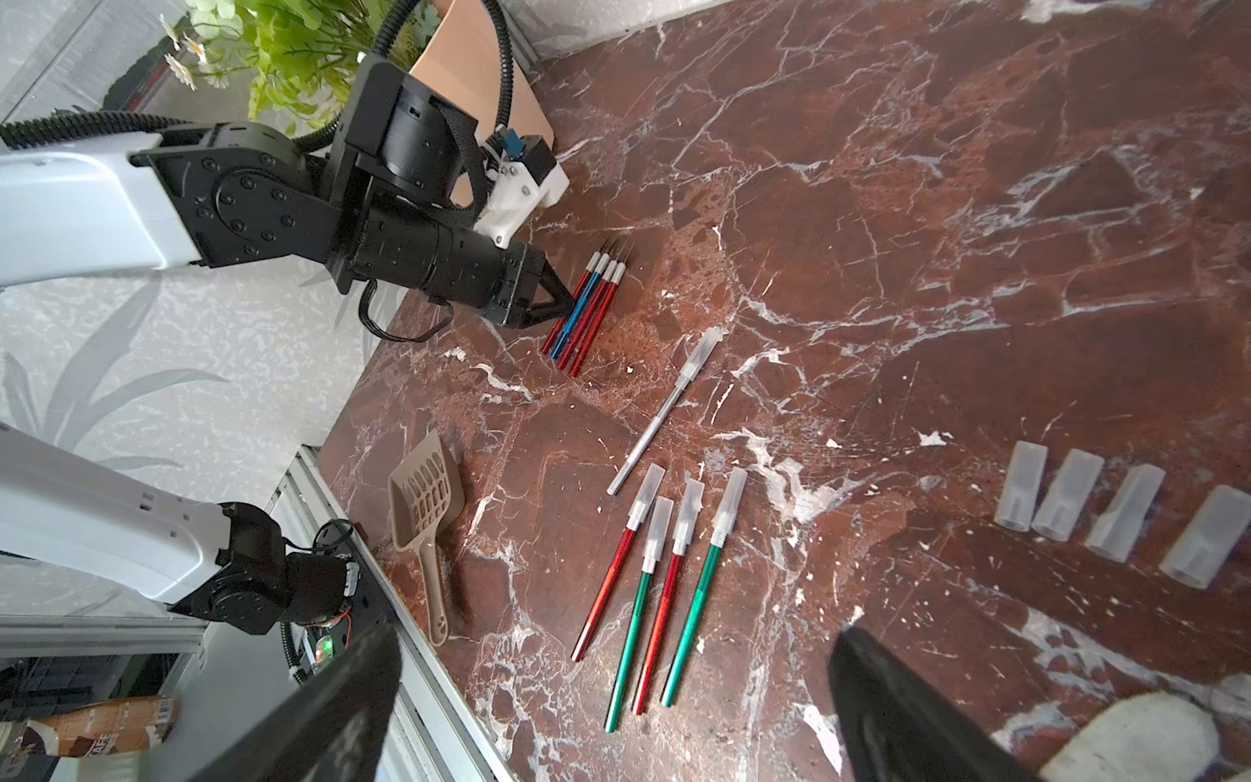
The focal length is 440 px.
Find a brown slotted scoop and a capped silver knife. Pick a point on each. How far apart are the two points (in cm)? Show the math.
Brown slotted scoop: at (427, 502), depth ≈ 47.0 cm
Capped silver knife: at (668, 409), depth ≈ 34.4 cm
Offset in the image plane ≈ 25.9 cm
Depth offset = 47.0 − 34.4 = 12.6 cm
Distance = √(offset in the image plane² + depth offset²) = √(25.9² + 12.6²) = 28.8 cm
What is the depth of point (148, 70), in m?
0.446
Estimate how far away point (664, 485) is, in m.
0.326
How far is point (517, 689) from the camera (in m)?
0.334
